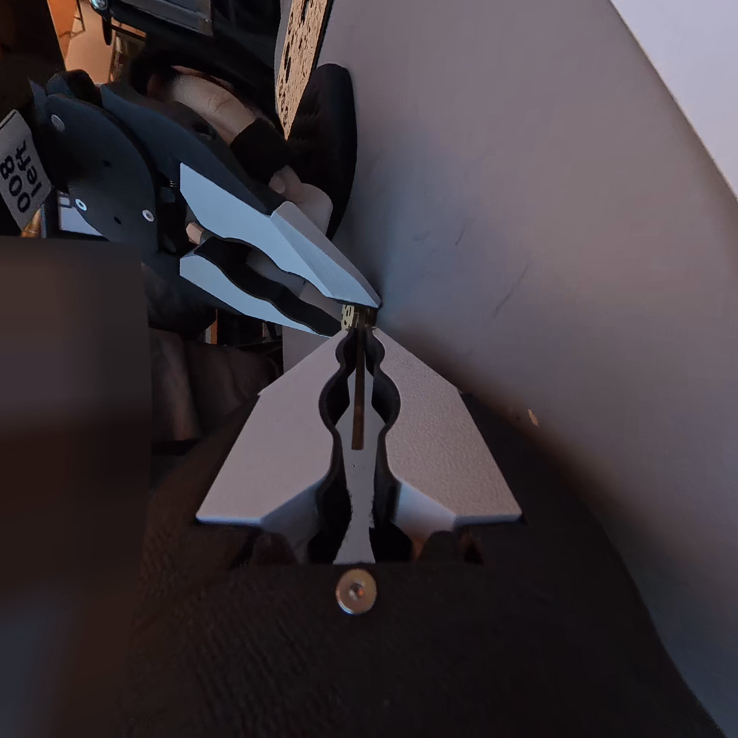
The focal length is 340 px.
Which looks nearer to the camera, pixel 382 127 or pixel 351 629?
pixel 351 629

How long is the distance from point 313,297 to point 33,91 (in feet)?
0.605

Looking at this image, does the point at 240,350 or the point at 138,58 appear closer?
the point at 138,58

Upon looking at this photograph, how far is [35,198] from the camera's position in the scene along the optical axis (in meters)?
0.144

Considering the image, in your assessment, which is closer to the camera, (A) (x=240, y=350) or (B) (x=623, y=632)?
(B) (x=623, y=632)

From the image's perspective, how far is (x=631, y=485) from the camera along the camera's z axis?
0.074 metres

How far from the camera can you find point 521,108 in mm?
99

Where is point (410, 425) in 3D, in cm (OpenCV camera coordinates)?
(1.0, 1.4, 8.6)

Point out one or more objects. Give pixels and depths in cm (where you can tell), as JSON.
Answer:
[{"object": "laser-cut wooden sheet", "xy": [304, 22], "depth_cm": 30.4}, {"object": "strip", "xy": [357, 390]}, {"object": "disc", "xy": [347, 317], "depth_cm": 18.3}]

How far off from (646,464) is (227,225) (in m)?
0.166

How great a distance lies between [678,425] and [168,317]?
393 millimetres

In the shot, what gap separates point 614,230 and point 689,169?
0.015 meters

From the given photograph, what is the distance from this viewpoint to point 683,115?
0.067 m

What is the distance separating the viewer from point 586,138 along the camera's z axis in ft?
0.271

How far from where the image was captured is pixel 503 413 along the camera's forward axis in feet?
0.340

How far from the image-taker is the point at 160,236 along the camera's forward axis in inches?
6.39

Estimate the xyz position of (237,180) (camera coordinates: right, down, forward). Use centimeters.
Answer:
(-5.2, -7.5, 12.9)

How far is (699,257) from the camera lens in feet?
0.211
